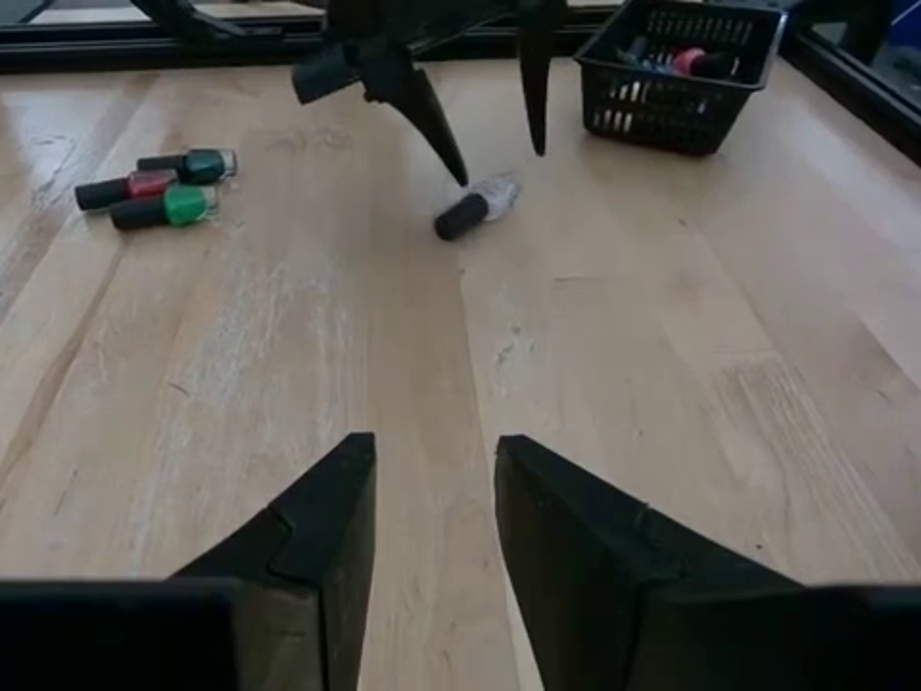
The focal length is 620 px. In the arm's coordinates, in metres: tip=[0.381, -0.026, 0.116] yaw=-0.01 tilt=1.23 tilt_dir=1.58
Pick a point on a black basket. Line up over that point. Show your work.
Black basket: at (657, 108)
Going straight down, the gripper lands: below the picture
Offset right in the picture: about 0.166 m
Offset up in the picture: about 0.327 m
Picture right, in the arm's axes = (cos(yaw), sin(yaw)) = (cos(-0.01), sin(-0.01)) = (1.000, -0.010)
Picture up, in the arm's axes = (-sin(yaw), cos(yaw)) = (0.010, 1.000)
Move = offset right * picture right + offset up * picture up = 0.166 * (1.000, -0.010) + 0.327 * (0.010, 1.000) = (0.169, 0.325) m
Goal = tip + move = (0.381, -0.026) + (0.169, 0.325) = (0.550, 0.299) m
Distance to move = sqrt(0.169^2 + 0.325^2) = 0.366 m
Already lined up (within 0.02 m)? 0.366 >= 0.02, so no
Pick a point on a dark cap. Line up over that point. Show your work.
Dark cap: at (465, 217)
Going straight down, the gripper lands: below the picture
Offset right in the picture: about 0.036 m
Offset up in the picture: about 0.238 m
Picture right, in the arm's axes = (cos(yaw), sin(yaw)) = (cos(-0.01), sin(-0.01)) = (1.000, -0.010)
Picture up, in the arm's axes = (-sin(yaw), cos(yaw)) = (0.010, 1.000)
Move = offset right * picture right + offset up * picture up = 0.036 * (1.000, -0.010) + 0.238 * (0.010, 1.000) = (0.038, 0.238) m
Goal = tip + move = (0.381, -0.026) + (0.038, 0.238) = (0.419, 0.212) m
Distance to move = sqrt(0.038^2 + 0.238^2) = 0.241 m
Already lined up (within 0.02 m)? 0.241 >= 0.02, so no
